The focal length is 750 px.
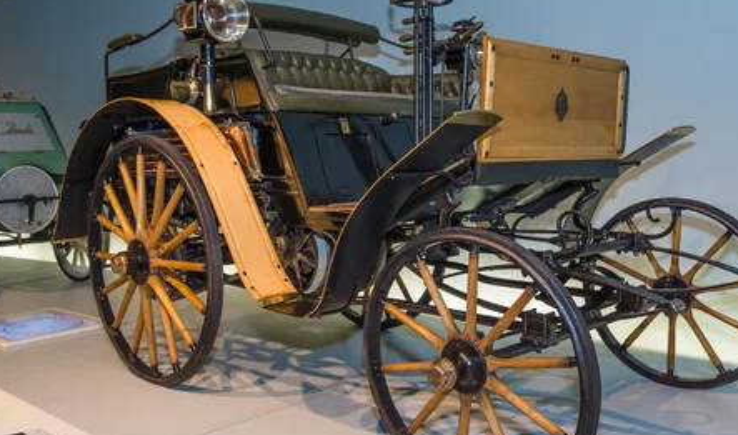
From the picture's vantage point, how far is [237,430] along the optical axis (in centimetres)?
230

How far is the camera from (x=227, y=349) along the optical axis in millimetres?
3230

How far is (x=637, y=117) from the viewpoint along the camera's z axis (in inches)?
129

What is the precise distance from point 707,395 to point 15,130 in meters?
3.91

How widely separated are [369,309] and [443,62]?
0.81 metres

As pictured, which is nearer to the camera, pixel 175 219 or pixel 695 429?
pixel 695 429

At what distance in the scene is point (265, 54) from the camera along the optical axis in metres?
2.73

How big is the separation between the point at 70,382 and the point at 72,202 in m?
0.79

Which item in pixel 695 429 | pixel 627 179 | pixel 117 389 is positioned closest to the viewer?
pixel 695 429

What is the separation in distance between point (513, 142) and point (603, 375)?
3.99 ft

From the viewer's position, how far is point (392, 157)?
9.44 feet

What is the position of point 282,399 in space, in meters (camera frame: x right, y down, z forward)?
(-0.30, 0.63, 2.58)

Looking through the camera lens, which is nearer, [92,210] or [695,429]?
[695,429]

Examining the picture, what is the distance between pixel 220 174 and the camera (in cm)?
247

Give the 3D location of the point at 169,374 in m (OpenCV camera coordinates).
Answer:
(-0.74, 0.58, 2.73)

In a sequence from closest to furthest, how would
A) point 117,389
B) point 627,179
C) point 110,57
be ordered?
point 117,389, point 627,179, point 110,57

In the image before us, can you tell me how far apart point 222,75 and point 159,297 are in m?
0.84

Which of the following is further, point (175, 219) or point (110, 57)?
point (110, 57)

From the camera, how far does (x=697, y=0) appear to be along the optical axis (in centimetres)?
305

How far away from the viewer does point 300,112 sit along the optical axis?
2.62 meters

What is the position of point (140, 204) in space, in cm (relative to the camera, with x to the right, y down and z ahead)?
(-82, -5, 269)

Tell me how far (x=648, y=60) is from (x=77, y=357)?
2.72 meters

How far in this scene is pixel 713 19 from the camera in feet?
9.91
